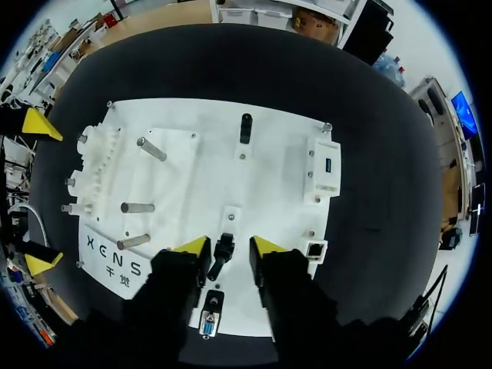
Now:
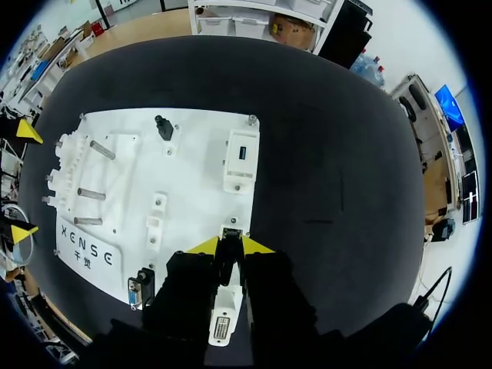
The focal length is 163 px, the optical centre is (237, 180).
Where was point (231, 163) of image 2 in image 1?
[319, 176]
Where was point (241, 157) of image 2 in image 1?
[327, 170]
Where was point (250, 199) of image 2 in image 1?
[325, 211]
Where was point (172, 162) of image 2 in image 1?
[246, 168]
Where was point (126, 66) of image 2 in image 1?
[161, 51]
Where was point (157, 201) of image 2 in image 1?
[231, 215]
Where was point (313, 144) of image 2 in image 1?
[371, 155]
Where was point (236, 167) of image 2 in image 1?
[323, 181]
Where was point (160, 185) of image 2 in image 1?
[231, 195]
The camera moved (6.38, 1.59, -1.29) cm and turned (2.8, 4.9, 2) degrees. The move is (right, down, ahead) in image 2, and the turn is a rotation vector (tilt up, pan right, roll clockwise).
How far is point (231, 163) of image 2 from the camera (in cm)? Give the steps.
Match in image 1: (319, 176)
Lens distortion: too large to triangulate
Depth by eye ≈ 14.5 cm
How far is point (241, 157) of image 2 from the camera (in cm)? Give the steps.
Match in image 1: (327, 170)
Lens distortion: too large to triangulate
Depth by eye ≈ 14.6 cm
